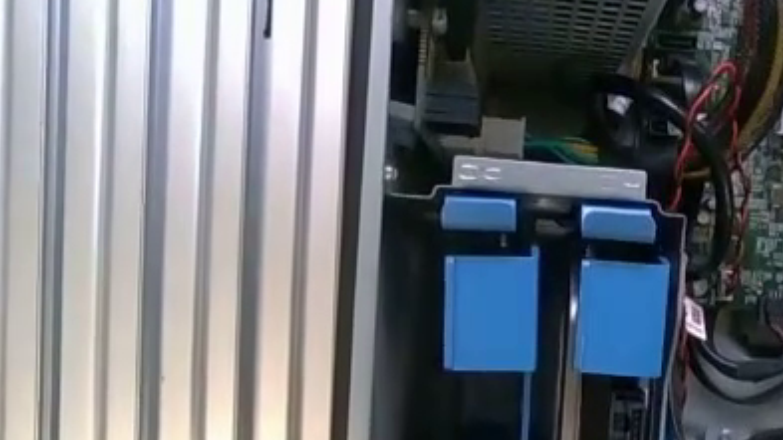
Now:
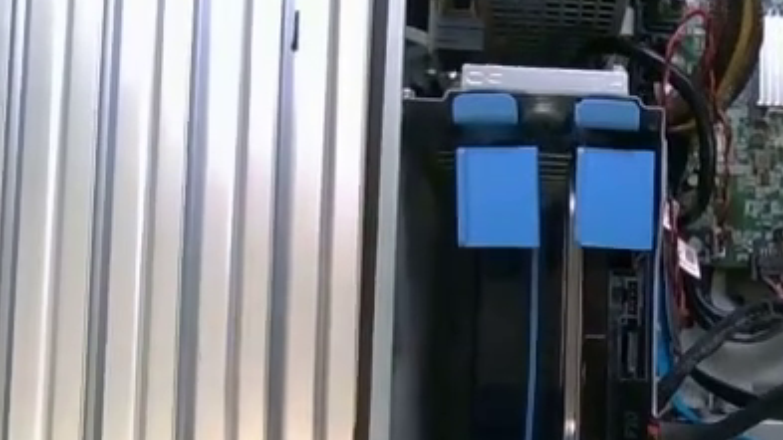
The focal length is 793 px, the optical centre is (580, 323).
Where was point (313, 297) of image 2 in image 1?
[286, 321]
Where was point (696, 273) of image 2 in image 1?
[702, 332]
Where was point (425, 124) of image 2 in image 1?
[408, 218]
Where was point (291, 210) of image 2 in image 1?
[262, 224]
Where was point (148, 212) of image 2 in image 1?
[103, 221]
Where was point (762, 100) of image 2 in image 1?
out of view
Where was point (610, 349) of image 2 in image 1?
out of view
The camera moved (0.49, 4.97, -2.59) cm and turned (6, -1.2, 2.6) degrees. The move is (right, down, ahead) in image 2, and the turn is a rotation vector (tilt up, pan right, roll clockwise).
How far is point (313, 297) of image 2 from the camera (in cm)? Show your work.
Match in image 1: (286, 321)
Lens distortion: small
With the camera's turn undone = (286, 321) rotated by (-6, 1.2, -2.6) degrees = (305, 417)
Disparity in y = 417 - 297 = 120 px
Pixels from centre = 417 - 323 = 94 px
Depth = (focal length * move down - pixels from centre * move ahead) / disparity = (793 * 4.97 - 94 * (-2.59)) / 120 = (3941.21 - (-243.46)) / 120 = 4184.67 / 120 = 34.9 cm
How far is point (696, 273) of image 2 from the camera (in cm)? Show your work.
Match in image 1: (702, 332)
Lens distortion: small
With the camera's turn undone = (702, 332) rotated by (-6, 1.2, -2.6) degrees = (722, 410)
Disparity in y = 410 - 273 = 137 px
Pixels from centre = 410 - 323 = 87 px
Depth = (focal length * move down - pixels from centre * move ahead) / disparity = (793 * 4.97 - 87 * (-2.59)) / 137 = (3941.21 - (-225.33)) / 137 = 4166.54 / 137 = 30.4 cm
